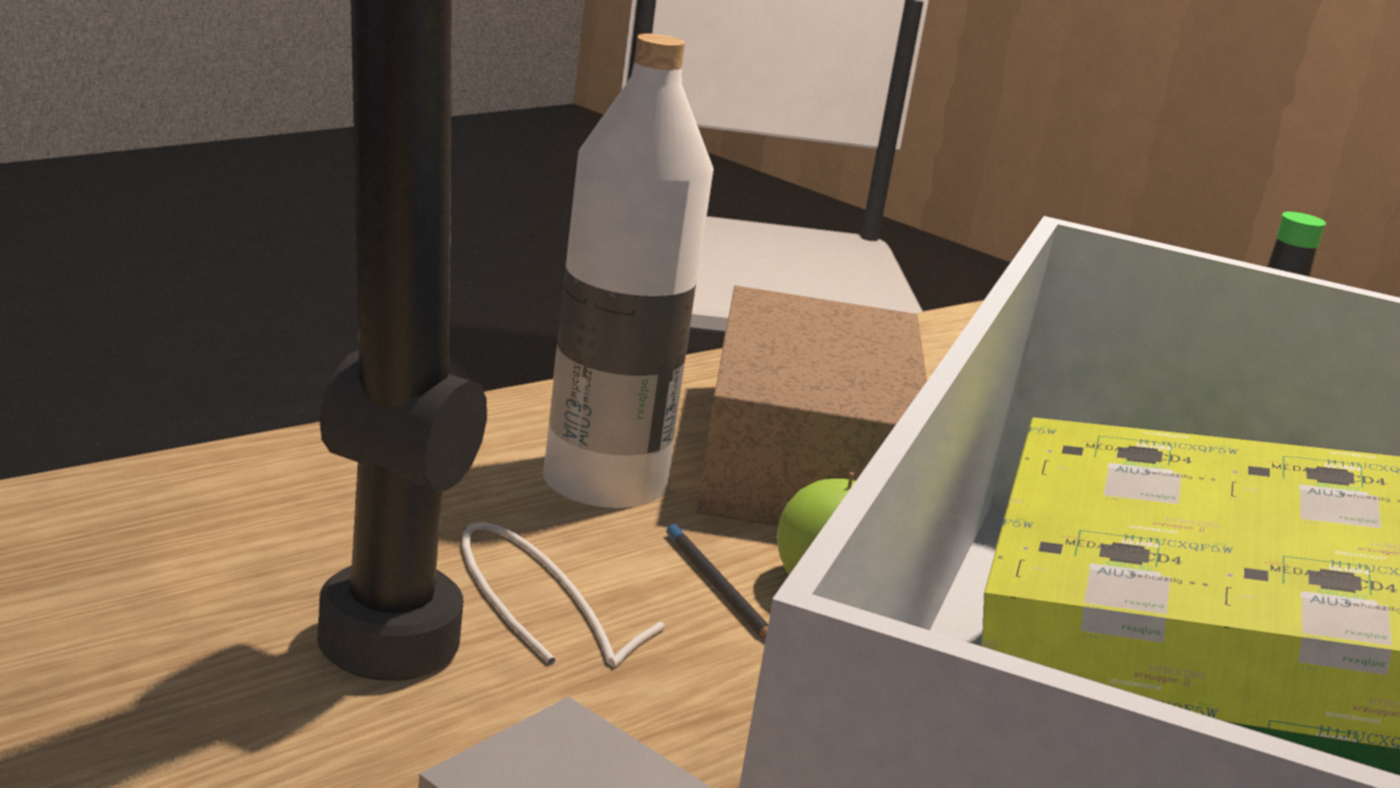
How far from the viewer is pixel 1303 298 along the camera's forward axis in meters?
1.027

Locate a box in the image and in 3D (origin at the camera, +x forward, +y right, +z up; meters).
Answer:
(803,397), at (1.067, 0.070, -0.002)

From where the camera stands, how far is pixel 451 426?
2.663 ft

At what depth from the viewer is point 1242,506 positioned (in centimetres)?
86.0

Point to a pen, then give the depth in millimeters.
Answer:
(718,580), 988 millimeters

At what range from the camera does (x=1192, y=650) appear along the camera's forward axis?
2.564 ft

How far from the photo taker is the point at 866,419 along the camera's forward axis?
3.438 feet

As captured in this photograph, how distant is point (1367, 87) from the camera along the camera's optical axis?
3.328 meters

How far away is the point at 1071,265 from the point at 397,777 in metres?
0.571

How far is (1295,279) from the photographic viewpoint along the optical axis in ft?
3.364

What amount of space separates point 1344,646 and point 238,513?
2.133 ft

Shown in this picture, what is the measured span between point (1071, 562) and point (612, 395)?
34.5 cm

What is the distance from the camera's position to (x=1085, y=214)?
3.826 metres

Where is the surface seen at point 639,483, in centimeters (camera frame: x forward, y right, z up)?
(107.5, -4.1, -6.1)

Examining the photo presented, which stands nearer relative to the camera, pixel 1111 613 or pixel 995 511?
pixel 1111 613

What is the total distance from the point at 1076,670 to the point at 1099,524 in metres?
0.086

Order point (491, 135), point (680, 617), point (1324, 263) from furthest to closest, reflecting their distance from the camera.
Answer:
point (491, 135), point (1324, 263), point (680, 617)

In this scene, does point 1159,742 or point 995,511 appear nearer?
point 1159,742

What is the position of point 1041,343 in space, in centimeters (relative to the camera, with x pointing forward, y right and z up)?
(109.9, 23.8, 3.5)
